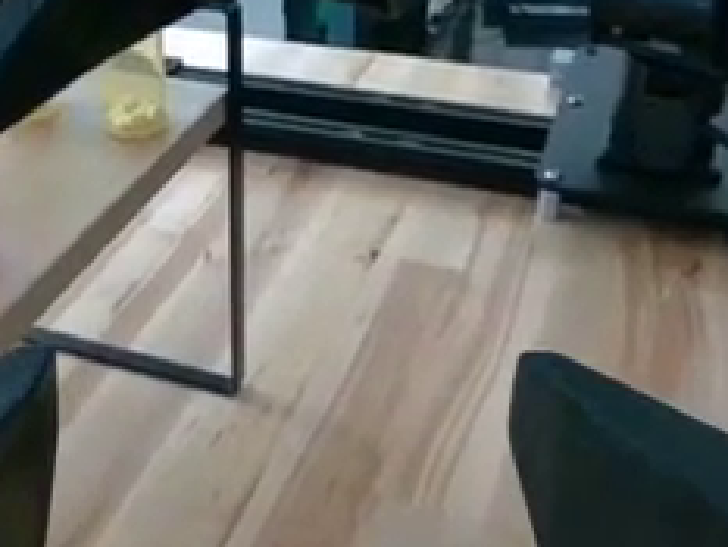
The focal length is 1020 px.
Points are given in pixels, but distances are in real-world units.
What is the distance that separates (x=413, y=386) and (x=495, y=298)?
0.269 feet

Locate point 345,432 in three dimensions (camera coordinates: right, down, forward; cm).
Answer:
(-0.9, 6.7, 43.6)

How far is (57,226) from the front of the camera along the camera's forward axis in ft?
0.95

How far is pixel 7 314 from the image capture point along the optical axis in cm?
25.4

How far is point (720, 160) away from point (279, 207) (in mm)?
244

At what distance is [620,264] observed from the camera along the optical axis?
0.55 m

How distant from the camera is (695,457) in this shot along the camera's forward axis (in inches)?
3.37

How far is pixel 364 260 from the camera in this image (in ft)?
1.79

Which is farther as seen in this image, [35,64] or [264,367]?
[264,367]

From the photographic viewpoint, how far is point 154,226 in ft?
1.87

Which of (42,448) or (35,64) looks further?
(35,64)

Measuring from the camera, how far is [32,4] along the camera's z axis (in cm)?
21.3

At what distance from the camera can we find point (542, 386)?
0.10 m

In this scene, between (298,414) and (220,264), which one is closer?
(298,414)

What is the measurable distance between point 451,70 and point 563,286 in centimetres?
26.9

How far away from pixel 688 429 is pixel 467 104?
58.5cm

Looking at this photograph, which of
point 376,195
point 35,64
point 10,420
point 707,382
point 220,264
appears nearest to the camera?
point 10,420

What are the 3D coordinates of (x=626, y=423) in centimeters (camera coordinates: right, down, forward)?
(2.2, 1.3, 9.2)

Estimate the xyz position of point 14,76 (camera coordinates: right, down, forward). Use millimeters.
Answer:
(-79, -44, 218)

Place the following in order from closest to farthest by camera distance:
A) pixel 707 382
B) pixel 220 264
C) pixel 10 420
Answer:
pixel 10 420 → pixel 707 382 → pixel 220 264

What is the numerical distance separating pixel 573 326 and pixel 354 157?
0.624ft

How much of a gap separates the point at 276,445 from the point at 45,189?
169 millimetres

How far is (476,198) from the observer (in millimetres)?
608
